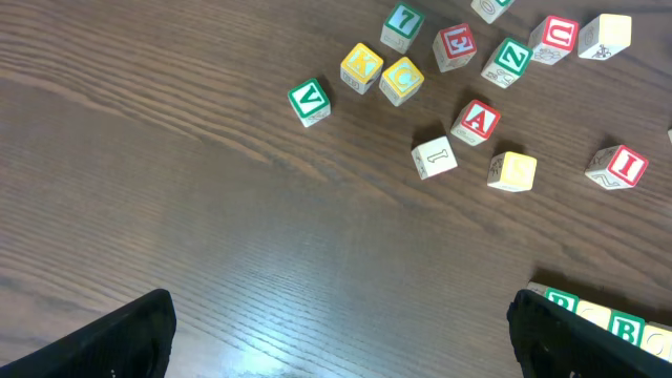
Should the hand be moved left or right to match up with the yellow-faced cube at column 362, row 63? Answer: right
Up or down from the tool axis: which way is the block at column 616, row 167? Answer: down
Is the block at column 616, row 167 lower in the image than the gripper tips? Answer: no
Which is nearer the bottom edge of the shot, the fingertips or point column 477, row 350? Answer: point column 477, row 350
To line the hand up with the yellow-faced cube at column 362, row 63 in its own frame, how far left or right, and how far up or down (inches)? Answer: right by 0.9 in / up by 1.5 in
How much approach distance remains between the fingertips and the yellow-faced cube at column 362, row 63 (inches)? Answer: 10.6 in
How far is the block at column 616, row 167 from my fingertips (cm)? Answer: 33.9 cm
